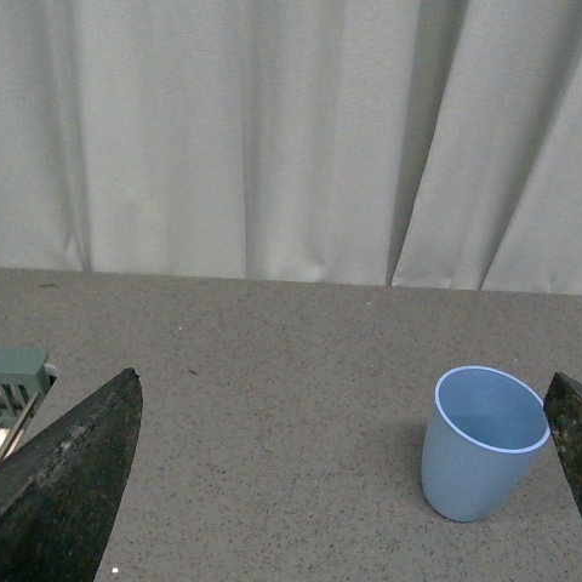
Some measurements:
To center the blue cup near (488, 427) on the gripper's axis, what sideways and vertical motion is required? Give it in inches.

Right 5.8 in; down 8.5 in

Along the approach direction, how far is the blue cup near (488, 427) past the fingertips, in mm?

207 mm

